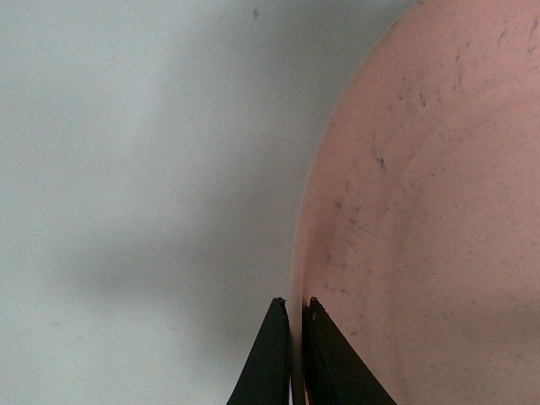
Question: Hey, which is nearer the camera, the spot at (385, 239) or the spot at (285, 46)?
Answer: The spot at (385, 239)

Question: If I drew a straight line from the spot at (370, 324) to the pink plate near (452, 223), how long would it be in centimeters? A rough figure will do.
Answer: 4 cm

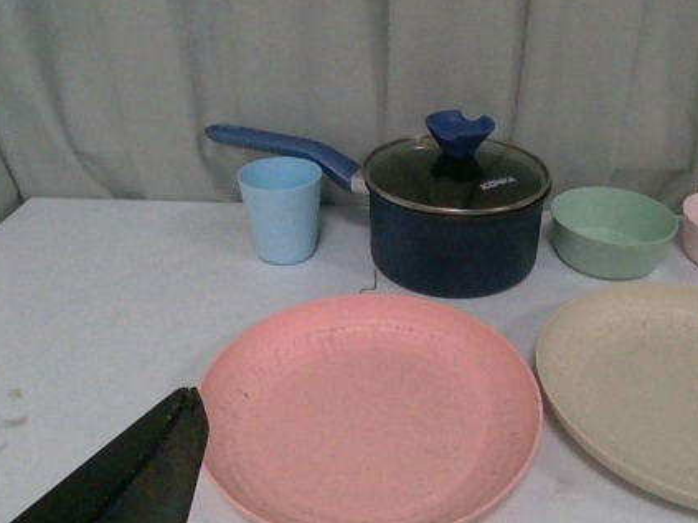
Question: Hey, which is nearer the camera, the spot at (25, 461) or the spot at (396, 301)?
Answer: The spot at (25, 461)

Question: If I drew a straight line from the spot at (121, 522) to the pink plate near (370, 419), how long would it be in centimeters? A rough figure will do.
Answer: 38 cm

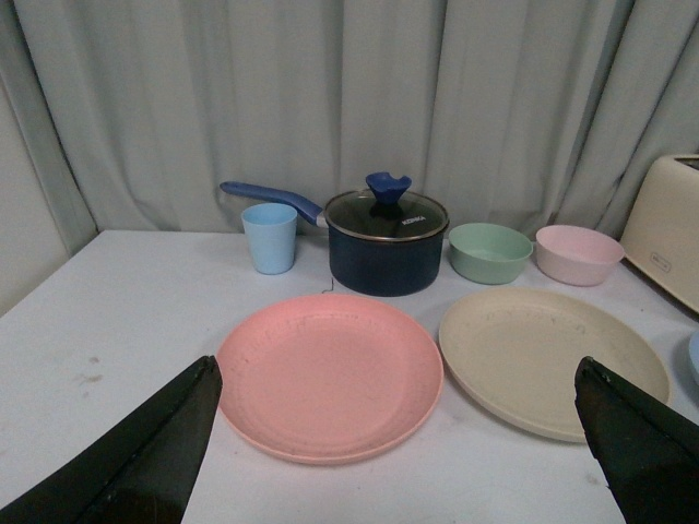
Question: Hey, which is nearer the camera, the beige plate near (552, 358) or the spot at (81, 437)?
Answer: The spot at (81, 437)

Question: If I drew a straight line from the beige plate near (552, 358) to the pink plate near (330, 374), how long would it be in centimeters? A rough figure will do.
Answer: 24 cm

